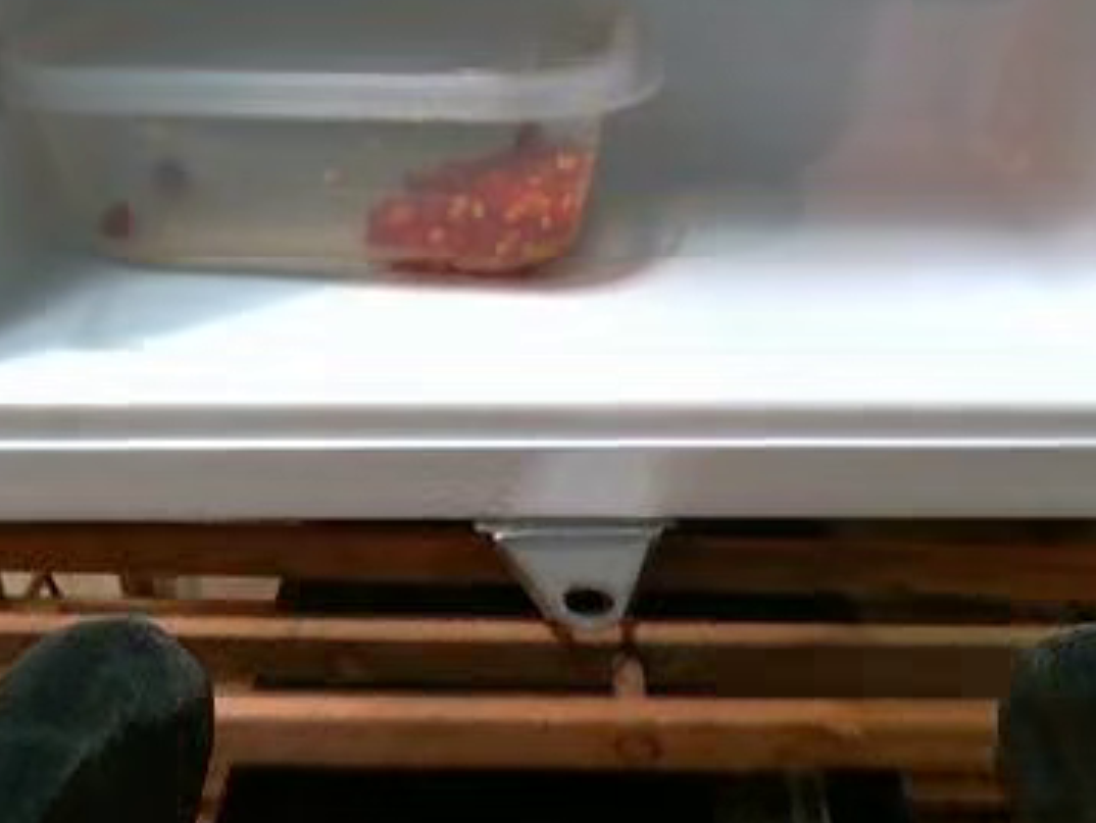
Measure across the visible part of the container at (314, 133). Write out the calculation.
Physical size ~ 16.2 cm
Edge pixels: (41, 133), (598, 133)
Apparent size = 598 - 41 = 557 px
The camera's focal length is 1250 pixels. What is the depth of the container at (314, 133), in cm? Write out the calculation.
Distance from the camera = focal length * physical size / apparent size = 1250 * 16.2 / 557 = 36.4 cm
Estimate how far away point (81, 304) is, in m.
0.352
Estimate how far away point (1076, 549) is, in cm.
33.5
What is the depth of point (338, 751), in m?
0.284
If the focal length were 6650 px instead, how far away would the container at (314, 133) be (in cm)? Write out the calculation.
Distance from the camera = focal length * physical size / apparent size = 6650 * 16.2 / 557 = 193.4 cm
